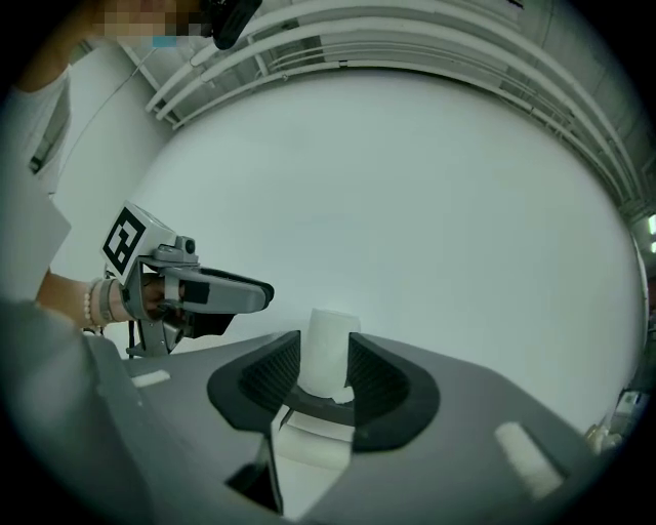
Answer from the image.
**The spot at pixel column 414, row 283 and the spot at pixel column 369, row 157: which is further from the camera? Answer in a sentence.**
The spot at pixel column 369, row 157 is further away.

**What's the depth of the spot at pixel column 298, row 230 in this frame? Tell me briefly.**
Around 29 cm.

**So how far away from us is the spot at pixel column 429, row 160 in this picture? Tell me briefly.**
Somewhere near 30 cm.

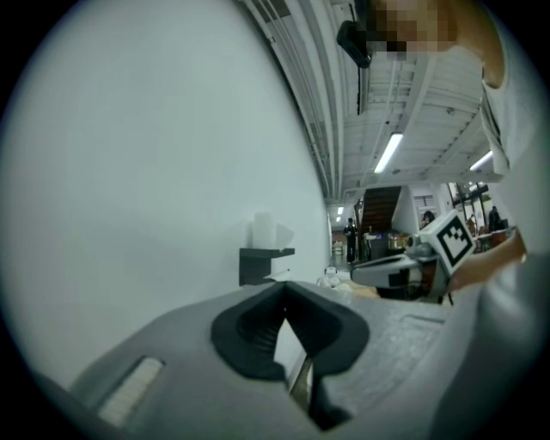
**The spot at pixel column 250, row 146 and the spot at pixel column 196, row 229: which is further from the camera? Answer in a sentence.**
The spot at pixel column 250, row 146 is further away.

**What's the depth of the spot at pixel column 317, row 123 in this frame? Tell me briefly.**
Around 141 cm.

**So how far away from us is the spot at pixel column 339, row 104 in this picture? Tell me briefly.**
Somewhere near 105 cm.

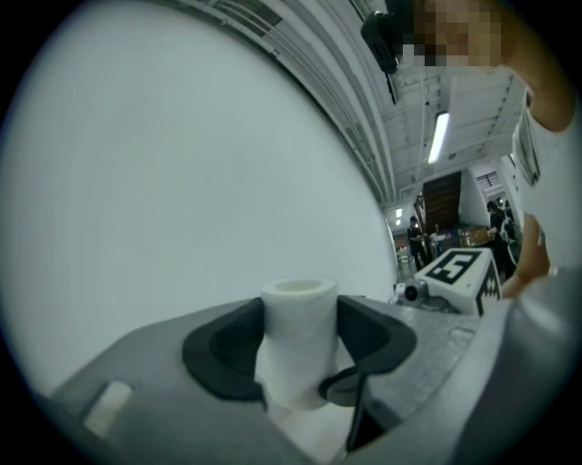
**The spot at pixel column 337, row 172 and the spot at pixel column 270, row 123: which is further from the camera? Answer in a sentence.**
The spot at pixel column 337, row 172 is further away.

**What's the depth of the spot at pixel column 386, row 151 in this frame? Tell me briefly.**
Around 152 cm.

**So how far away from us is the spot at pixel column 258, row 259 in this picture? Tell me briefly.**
Somewhere near 22 cm.

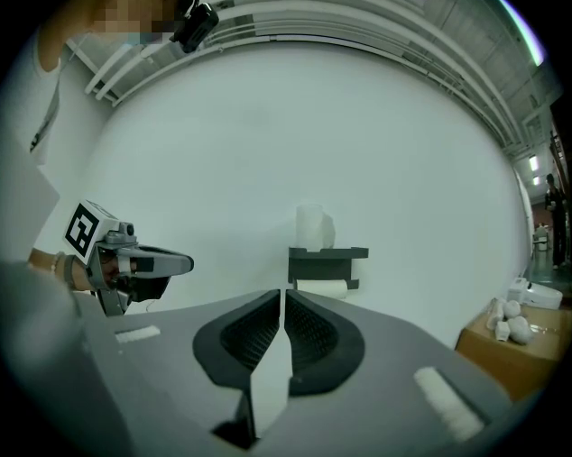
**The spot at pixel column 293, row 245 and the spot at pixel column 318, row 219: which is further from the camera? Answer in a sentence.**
The spot at pixel column 293, row 245 is further away.

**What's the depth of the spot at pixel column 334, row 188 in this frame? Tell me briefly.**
Around 36 cm.

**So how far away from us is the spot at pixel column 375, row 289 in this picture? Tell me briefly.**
Somewhere near 32 cm.

